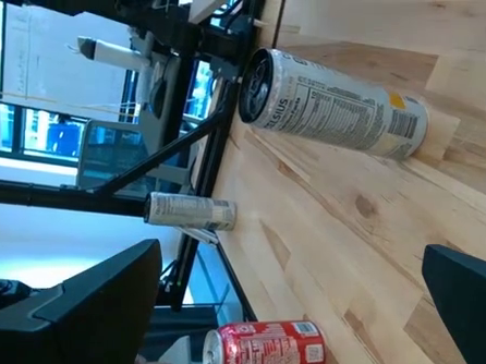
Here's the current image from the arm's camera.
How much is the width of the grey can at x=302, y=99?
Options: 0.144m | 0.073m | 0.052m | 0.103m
0.052m

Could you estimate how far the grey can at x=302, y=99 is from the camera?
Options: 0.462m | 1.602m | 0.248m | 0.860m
0.248m

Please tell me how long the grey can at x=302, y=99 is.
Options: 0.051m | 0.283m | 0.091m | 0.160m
0.160m

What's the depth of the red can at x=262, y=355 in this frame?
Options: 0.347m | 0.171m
0.347m

